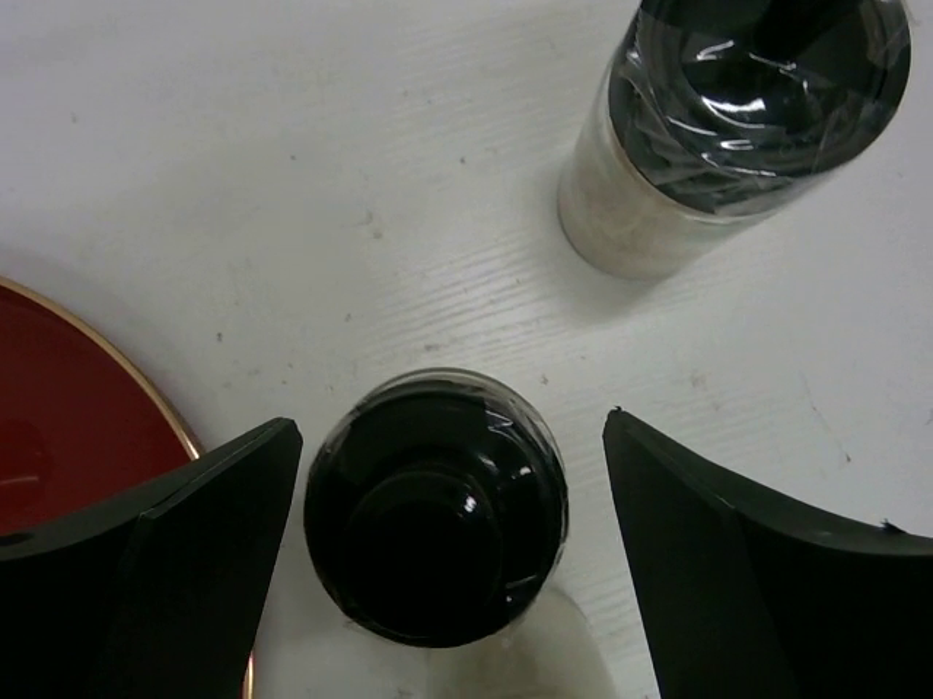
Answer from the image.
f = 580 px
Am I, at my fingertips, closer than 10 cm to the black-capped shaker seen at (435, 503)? Yep
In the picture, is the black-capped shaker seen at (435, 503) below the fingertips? Yep
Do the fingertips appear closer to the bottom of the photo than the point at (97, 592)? Nope
